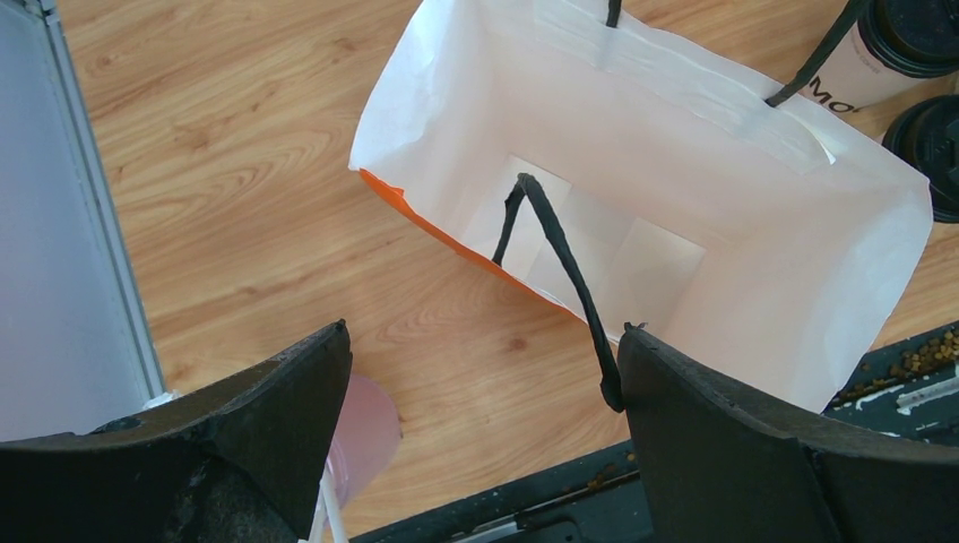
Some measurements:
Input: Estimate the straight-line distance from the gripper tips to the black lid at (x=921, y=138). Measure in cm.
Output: Around 36.2 centimeters, I'd say.
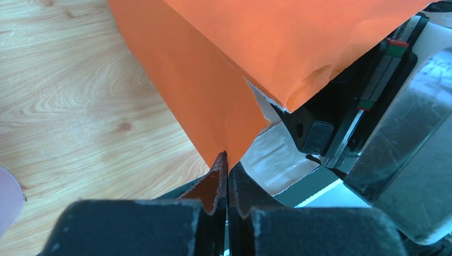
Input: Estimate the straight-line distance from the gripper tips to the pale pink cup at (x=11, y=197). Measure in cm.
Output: Around 28.0 centimeters, I'd say.
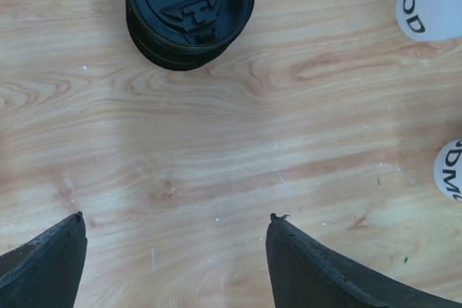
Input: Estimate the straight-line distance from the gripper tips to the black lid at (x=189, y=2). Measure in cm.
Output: Around 19.8 centimeters, I'd say.
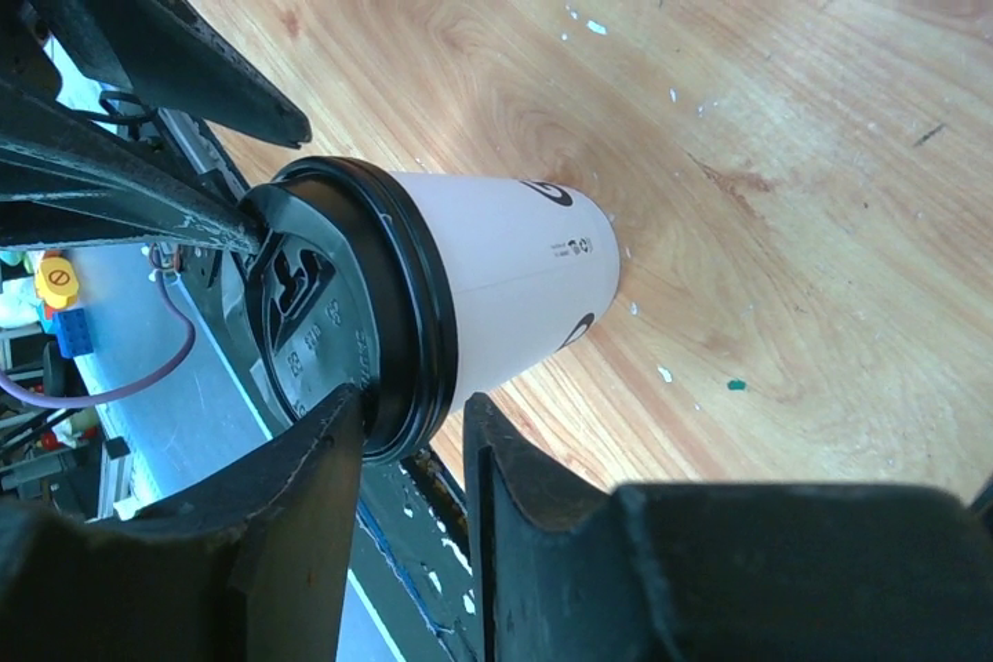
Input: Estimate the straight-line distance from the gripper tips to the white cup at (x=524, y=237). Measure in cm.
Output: Around 5.9 centimeters, I'd say.
